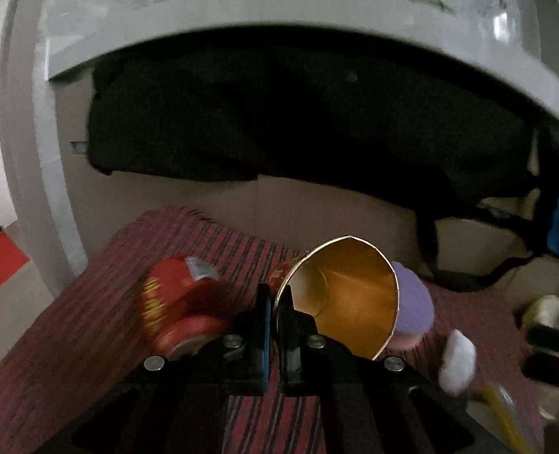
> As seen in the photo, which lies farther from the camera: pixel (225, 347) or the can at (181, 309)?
the can at (181, 309)
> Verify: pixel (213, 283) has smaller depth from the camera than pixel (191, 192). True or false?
true
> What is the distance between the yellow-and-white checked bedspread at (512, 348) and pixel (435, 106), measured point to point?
no yellow-and-white checked bedspread visible
